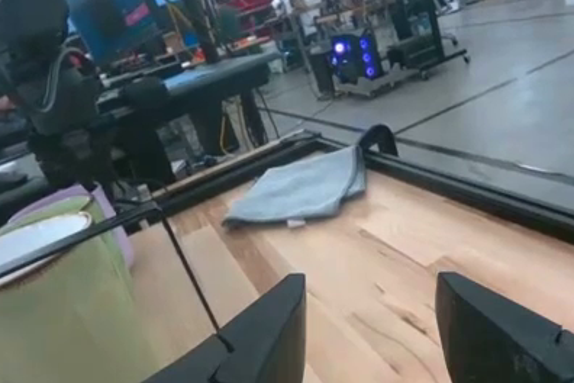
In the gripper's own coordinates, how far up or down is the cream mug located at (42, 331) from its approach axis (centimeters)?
7.4 down
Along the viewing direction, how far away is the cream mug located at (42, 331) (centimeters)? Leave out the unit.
21.8
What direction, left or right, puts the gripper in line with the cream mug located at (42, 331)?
left
